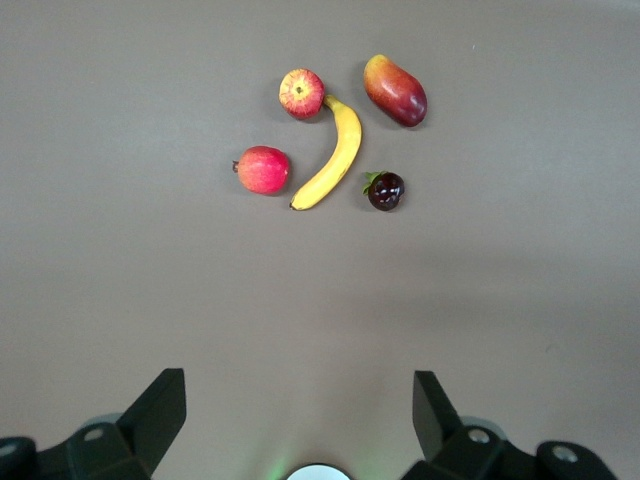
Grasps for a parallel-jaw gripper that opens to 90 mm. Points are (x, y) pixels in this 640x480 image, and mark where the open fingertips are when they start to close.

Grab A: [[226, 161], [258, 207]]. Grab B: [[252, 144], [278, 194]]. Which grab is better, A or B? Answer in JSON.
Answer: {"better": "B", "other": "slips"}

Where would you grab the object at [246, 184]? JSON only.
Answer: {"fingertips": [[259, 198], [270, 142]]}

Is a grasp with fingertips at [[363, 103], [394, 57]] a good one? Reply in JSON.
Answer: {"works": true}

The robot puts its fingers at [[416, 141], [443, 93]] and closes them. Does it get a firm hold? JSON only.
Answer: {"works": false, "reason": "slips"}

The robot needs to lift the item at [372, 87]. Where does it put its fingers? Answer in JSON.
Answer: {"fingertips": [[377, 116], [411, 70]]}

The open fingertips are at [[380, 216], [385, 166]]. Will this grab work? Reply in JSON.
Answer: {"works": true}

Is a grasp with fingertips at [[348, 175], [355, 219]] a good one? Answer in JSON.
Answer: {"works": false, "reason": "misses"}

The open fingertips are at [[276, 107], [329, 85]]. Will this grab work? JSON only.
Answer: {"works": true}

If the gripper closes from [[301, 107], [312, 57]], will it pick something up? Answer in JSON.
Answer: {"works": false, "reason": "finger_hits_object"}

